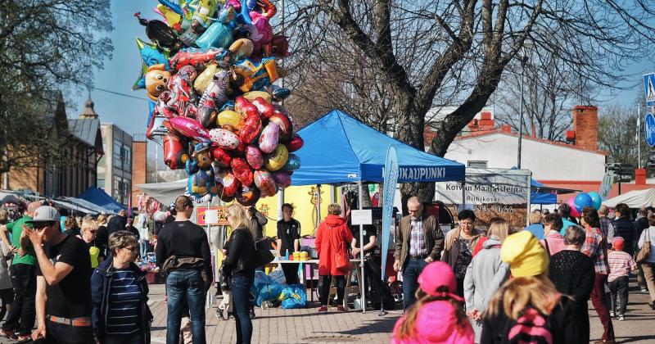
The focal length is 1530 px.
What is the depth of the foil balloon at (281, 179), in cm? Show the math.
Endpoints: (272, 176), (291, 176)
Real size ≈ 21.0 cm
Size in the image = 291 - 272 = 19 px
Depth = focal length · real size / size in the image = 1530 · 21.0 / 19 = 1691.1 cm
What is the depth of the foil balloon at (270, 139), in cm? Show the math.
Endpoints: (274, 122), (264, 152)
Real size ≈ 34.2 cm
Size in the image = √((274 - 264)² + (152 - 122)²) = 32 px
Depth = focal length · real size / size in the image = 1530 · 34.2 / 32 = 1635.2 cm
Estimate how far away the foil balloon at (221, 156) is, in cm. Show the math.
Endpoints: (211, 152), (231, 160)
Real size ≈ 23.2 cm
Size in the image = √((231 - 211)² + (160 - 152)²) = 22 px
Depth = focal length · real size / size in the image = 1530 · 23.2 / 22 = 1613.5 cm
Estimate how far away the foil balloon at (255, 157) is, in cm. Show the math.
Endpoints: (248, 145), (260, 169)
Real size ≈ 28.5 cm
Size in the image = √((260 - 248)² + (169 - 145)²) = 27 px
Depth = focal length · real size / size in the image = 1530 · 28.5 / 27 = 1615.0 cm
